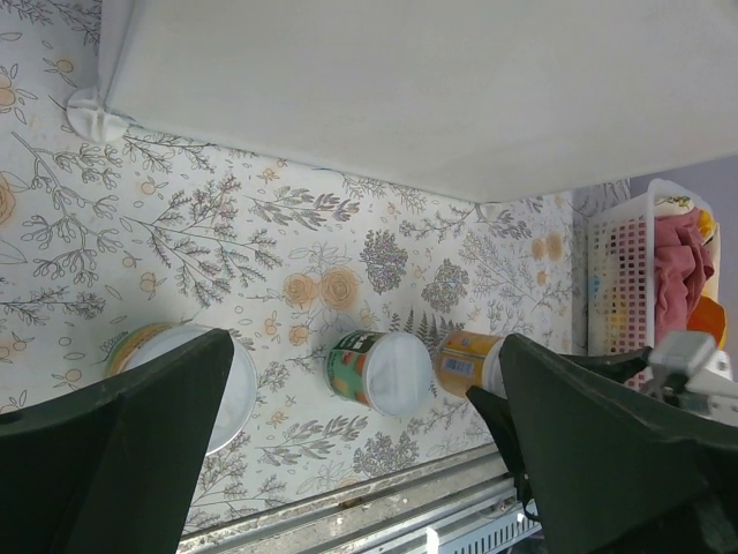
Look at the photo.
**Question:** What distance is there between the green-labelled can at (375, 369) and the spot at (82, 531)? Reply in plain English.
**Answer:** About 0.281 m apart.

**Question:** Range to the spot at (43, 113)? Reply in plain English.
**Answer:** Looks like 0.283 m.

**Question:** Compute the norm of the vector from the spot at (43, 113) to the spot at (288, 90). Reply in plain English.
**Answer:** That's roughly 0.164 m.

